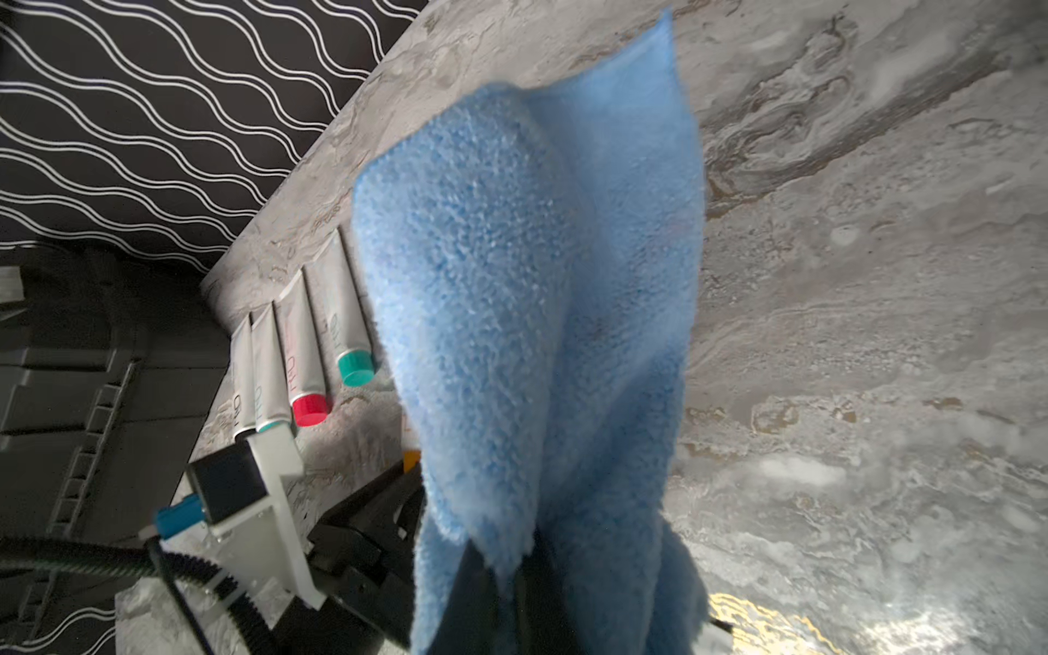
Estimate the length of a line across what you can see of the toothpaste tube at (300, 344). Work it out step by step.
Real span ≈ 16.6 cm
Edge pixels: (292, 278), (311, 425)
Span in pixels = √((311 - 292)² + (425 - 278)²) = 148 px
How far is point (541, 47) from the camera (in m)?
0.295
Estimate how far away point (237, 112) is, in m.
0.407
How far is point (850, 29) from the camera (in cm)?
19.7
